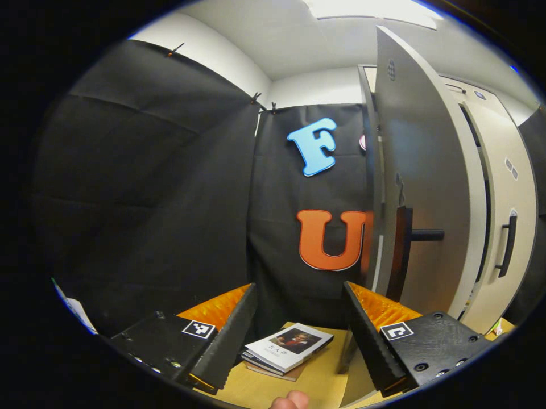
nearer item, the surface at (227, 259) vs the surface at (173, 247) ... The surface at (173, 247).
the surface at (321, 256) z-depth ... 74.8 cm.
the surface at (270, 105) distance from viewpoint ... 107.3 cm.
the surface at (278, 270) distance to camera ... 79.7 cm.
the surface at (228, 179) camera range ... 80.1 cm.
the surface at (248, 79) depth from viewpoint ... 129.5 cm.
3D dist the surface at (248, 79) to the surface at (173, 247) ... 164.5 cm.
